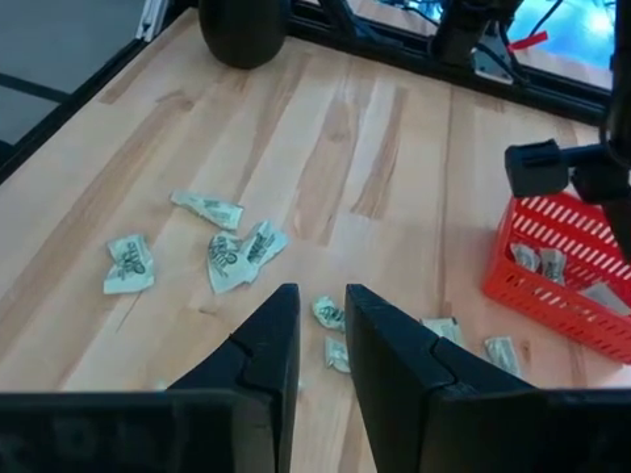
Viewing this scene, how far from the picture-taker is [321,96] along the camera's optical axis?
1.650ft

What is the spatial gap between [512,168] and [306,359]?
0.626 ft

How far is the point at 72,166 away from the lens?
0.36m

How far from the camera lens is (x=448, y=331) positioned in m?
0.33

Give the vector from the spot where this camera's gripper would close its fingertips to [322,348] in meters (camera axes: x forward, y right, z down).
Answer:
(0.199, 0.001, 0.062)

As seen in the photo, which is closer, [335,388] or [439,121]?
[335,388]

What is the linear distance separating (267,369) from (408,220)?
13.97 inches

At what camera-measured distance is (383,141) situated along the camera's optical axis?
1.550ft

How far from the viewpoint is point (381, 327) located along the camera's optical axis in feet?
0.27

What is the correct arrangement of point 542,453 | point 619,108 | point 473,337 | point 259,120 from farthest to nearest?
point 259,120, point 473,337, point 619,108, point 542,453

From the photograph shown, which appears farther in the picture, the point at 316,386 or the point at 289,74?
the point at 289,74

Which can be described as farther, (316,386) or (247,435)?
(316,386)

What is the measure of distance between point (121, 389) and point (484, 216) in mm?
352

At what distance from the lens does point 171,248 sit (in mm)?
333

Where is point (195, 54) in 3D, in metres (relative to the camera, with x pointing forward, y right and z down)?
(0.509, -0.146, -0.221)

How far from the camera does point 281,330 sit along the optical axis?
0.259 ft

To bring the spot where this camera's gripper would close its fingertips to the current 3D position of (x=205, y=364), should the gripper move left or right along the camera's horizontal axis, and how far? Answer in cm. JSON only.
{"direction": "left", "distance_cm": 2.1}

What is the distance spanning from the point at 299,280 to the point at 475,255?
0.546 feet

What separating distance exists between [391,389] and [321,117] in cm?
43.3

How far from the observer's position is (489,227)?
42.0cm

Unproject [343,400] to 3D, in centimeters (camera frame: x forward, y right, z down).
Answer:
(28.9, 1.9, 11.0)

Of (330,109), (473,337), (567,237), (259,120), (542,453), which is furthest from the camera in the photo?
(330,109)

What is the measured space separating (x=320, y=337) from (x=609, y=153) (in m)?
0.22

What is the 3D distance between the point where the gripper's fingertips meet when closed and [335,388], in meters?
0.20

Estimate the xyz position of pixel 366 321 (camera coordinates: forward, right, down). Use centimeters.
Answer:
(8.6, 1.0, 1.7)

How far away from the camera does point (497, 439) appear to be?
0.04 m

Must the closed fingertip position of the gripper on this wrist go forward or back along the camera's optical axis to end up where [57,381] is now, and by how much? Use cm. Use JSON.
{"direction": "forward", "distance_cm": 14.7}
